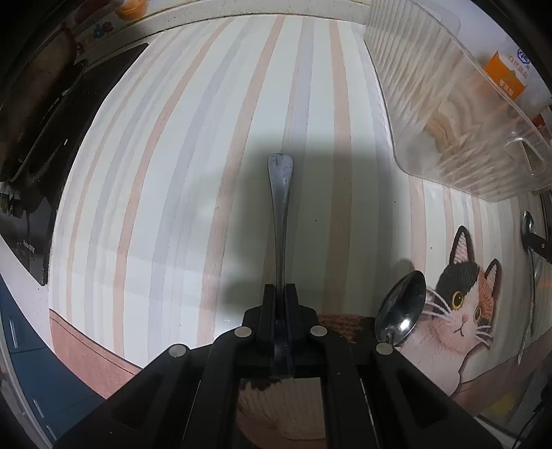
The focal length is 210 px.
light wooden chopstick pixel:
light wooden chopstick not visible
pixel of the striped tablecloth:
165,180
depth at the surface at 279,117 (mm):
189
